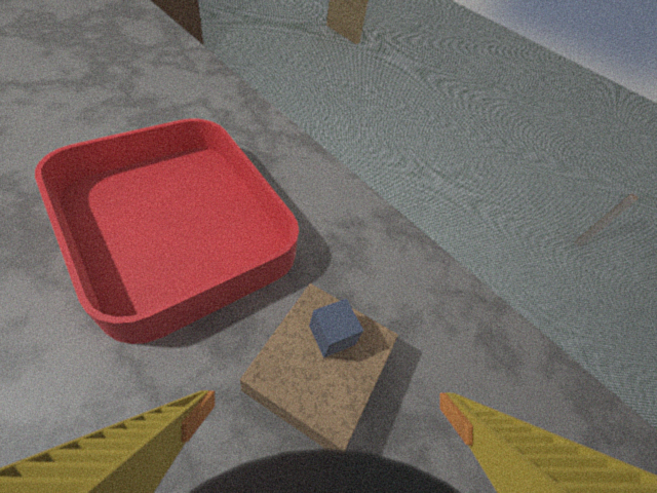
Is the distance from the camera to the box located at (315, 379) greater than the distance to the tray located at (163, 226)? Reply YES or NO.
NO.
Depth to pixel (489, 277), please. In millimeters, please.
1677 millimeters.
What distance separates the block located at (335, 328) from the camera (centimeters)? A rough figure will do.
29 centimeters.
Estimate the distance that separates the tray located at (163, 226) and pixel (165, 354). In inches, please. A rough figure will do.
6 inches.
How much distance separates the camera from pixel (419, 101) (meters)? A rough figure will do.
2.61 meters.
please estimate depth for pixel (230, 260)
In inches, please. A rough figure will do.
16 inches.
